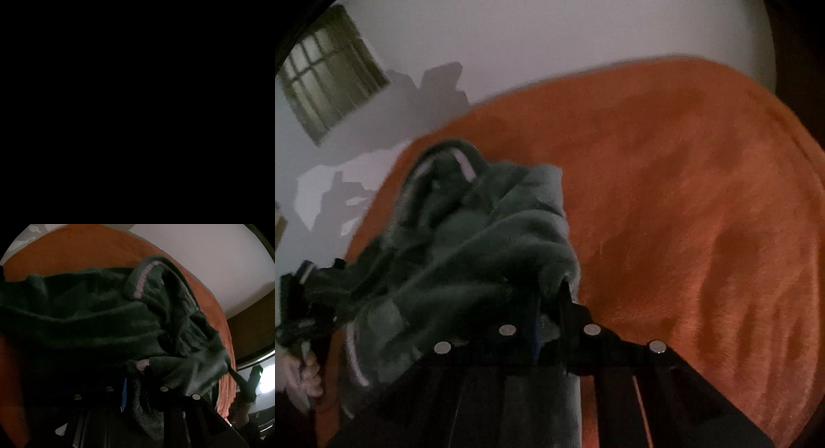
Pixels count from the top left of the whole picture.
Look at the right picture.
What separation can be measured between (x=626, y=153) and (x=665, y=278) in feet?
0.583

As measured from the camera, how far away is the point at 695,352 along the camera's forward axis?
11.7 centimetres

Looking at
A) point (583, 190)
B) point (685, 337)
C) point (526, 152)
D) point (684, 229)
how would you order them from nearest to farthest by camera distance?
point (685, 337) → point (684, 229) → point (583, 190) → point (526, 152)

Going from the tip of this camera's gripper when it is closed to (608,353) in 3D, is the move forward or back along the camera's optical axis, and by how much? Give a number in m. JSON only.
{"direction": "back", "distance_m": 0.061}

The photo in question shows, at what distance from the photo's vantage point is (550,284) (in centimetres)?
11.6

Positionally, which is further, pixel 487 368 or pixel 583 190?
pixel 583 190

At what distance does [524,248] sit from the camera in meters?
0.125

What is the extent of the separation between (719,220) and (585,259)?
14.9cm

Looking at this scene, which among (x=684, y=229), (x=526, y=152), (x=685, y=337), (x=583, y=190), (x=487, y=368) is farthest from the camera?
(x=526, y=152)

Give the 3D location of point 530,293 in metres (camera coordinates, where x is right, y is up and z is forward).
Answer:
(-0.010, -0.032, 0.109)

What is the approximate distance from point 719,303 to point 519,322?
164 mm

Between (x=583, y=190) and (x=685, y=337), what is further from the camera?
(x=583, y=190)

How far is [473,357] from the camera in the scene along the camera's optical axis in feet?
0.218

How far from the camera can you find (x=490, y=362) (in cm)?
6.5

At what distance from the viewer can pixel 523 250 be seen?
0.410 feet

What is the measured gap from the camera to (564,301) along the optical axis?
0.338 feet

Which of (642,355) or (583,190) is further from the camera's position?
(583,190)

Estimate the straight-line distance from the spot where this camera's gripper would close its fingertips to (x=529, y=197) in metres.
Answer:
0.068

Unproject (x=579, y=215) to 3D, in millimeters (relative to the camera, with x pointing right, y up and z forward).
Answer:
(35, 21, 237)

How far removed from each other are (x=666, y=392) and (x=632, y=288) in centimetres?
12.9

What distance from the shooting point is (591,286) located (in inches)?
7.39

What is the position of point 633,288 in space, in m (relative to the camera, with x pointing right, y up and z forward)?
(0.074, -0.048, 0.169)

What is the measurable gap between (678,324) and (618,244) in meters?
0.097

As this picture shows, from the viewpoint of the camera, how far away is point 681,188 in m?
0.199

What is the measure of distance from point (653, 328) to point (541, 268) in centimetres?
10.8

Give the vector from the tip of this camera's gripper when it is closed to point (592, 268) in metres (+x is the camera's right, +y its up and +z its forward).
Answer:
(0.041, 0.003, 0.068)

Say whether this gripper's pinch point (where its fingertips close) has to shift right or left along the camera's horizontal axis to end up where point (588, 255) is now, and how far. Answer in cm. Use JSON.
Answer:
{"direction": "right", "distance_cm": 3.8}
